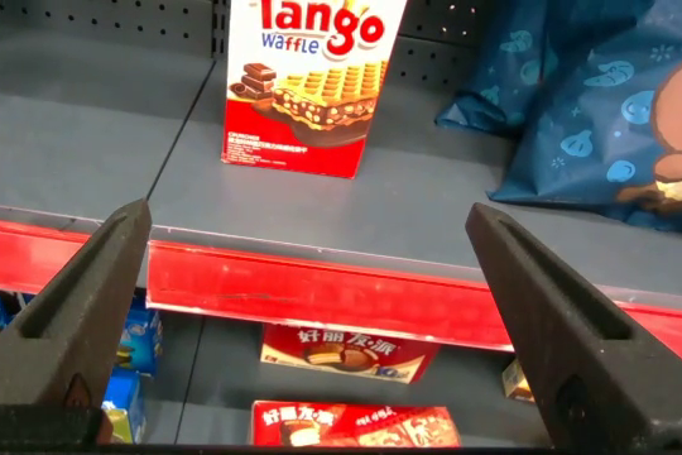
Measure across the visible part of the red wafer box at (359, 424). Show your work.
Real size ≈ 25.9 cm
Opposite edges: (252, 423), (454, 426)
Size in the image = √((454 − 252)² + (426 − 423)²) = 202 px
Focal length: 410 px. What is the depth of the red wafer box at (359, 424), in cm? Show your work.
Depth = focal length × real size ÷ size in the image = 410 × 25.9 ÷ 202 = 52.6 cm
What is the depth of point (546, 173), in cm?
31.0
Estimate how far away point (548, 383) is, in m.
0.086
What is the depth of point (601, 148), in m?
0.293
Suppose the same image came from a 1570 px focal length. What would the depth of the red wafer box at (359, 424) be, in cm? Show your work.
Depth = focal length × real size ÷ size in the image = 1570 × 25.9 ÷ 202 = 201.3 cm
